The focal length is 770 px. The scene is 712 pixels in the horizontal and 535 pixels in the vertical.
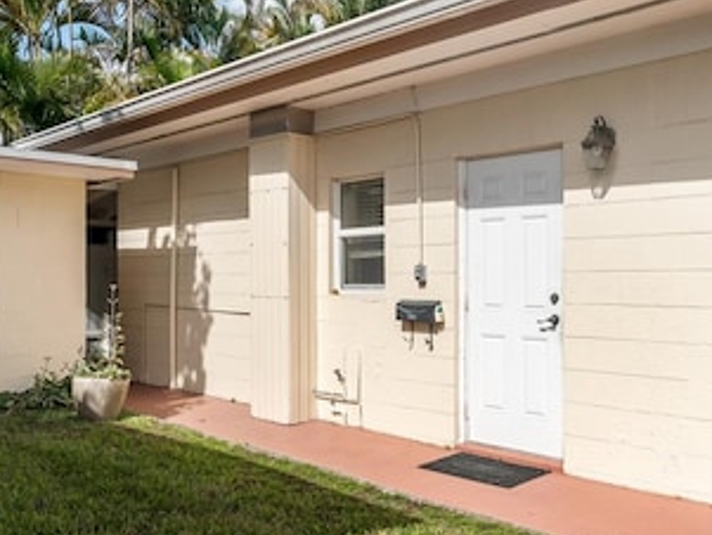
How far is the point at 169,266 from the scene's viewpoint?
30.6 feet

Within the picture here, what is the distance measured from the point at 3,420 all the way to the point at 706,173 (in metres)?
6.32

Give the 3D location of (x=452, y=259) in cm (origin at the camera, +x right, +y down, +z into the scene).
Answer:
(75, -6, 578)

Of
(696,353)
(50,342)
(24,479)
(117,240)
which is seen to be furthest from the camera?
(117,240)

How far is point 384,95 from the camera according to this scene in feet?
20.8

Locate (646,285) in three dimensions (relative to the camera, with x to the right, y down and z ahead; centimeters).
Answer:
(179, 11, 454)

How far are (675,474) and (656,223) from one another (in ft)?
5.01

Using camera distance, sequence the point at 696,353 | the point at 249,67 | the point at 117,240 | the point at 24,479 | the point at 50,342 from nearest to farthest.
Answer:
the point at 696,353 < the point at 24,479 < the point at 249,67 < the point at 50,342 < the point at 117,240

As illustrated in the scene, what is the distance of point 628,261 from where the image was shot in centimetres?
464

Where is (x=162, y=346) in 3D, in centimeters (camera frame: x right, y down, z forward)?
(-230, 97, 953)

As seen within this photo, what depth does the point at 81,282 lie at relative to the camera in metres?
8.58

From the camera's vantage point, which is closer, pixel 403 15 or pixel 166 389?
pixel 403 15

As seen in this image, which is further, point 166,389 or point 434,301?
point 166,389

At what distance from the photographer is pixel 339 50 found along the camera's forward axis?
18.0 ft

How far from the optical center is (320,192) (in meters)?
7.05

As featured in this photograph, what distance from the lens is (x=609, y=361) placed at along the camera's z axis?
4735 mm

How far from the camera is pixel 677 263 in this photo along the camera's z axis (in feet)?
14.5

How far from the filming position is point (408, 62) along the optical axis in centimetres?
548

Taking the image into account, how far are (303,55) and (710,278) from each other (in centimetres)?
330

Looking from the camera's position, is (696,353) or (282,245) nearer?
(696,353)

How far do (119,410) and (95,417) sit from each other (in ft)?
0.70

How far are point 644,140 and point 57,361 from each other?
6396 millimetres

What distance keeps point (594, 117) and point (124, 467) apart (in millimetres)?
3954
